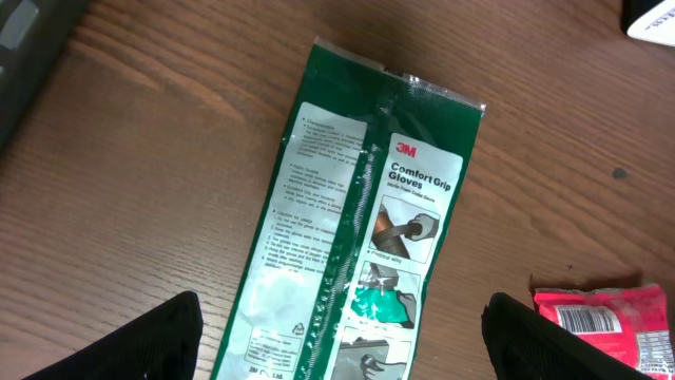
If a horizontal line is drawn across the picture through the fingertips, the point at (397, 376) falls below it.
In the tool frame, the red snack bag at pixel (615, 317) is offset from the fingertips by 209 millimetres right, 126 millimetres down and 118 millimetres forward.
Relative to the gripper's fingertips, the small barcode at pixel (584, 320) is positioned 185 millimetres right, 128 millimetres down and 116 millimetres forward.
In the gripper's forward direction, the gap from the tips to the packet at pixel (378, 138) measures 170 millimetres.
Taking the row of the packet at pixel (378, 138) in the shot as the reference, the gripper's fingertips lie below it.
